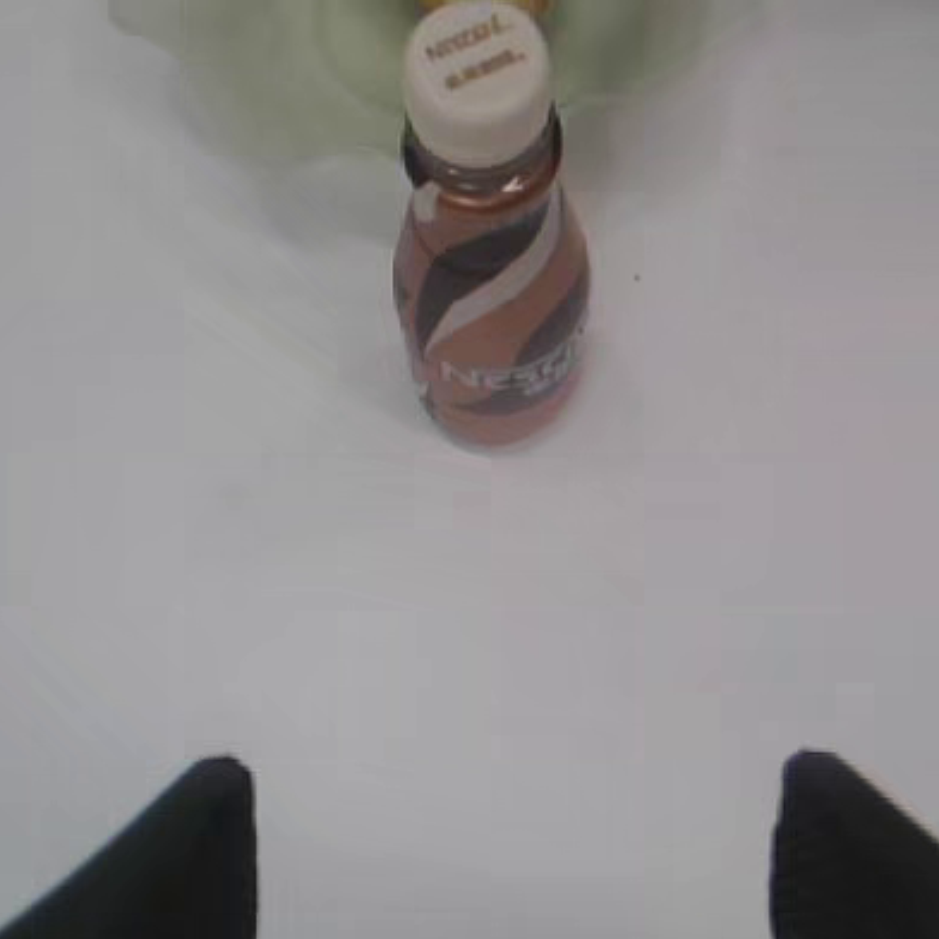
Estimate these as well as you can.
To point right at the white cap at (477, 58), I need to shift 0.006m to the left and 0.076m up.
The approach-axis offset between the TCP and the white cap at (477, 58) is 0.170m.
